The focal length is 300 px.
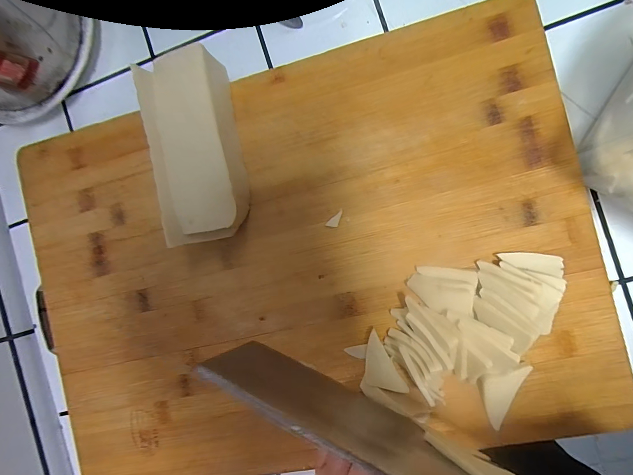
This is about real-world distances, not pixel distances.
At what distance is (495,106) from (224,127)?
0.199 metres

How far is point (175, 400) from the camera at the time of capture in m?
0.251

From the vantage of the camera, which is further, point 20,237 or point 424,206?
point 20,237

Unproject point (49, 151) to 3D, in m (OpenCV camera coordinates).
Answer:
(-0.236, -0.076, 0.269)

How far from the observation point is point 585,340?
21.3 cm

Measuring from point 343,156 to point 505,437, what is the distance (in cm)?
23.8

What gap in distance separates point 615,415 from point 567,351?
0.051m

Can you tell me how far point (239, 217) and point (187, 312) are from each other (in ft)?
0.316

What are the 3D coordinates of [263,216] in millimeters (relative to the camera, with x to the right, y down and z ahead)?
(-43, -17, 243)

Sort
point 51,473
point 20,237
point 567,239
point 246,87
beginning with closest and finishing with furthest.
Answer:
point 567,239 → point 246,87 → point 51,473 → point 20,237

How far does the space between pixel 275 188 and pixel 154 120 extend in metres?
0.098

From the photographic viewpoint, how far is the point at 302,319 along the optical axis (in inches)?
9.51

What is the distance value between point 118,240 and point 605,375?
38.5cm

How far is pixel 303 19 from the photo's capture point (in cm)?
25.9

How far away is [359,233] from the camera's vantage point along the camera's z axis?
0.769ft

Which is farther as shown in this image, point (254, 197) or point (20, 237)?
point (20, 237)

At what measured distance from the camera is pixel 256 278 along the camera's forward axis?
0.246 metres

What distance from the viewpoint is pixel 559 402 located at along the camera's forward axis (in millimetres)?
216

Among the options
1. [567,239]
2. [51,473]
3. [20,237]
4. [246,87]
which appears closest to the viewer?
[567,239]

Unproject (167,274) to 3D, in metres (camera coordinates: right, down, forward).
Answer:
(-0.126, 0.031, 0.257)

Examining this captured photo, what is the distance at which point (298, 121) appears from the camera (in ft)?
0.788

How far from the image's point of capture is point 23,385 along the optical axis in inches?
10.75
